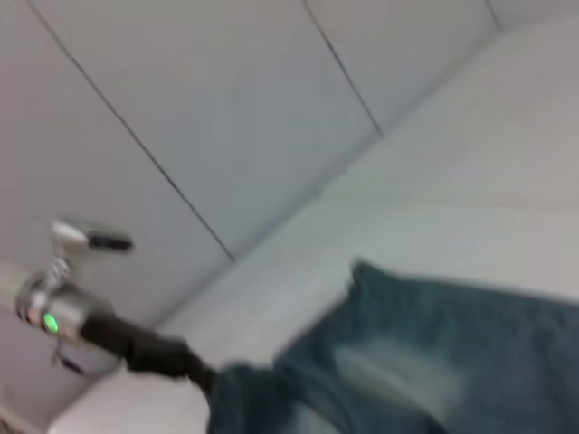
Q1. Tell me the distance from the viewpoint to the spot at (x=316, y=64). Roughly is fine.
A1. 40 inches

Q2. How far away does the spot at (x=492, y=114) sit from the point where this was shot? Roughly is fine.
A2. 34 inches

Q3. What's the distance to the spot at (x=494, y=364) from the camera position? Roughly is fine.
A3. 17 inches

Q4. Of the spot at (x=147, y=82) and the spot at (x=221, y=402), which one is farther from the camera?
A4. The spot at (x=147, y=82)

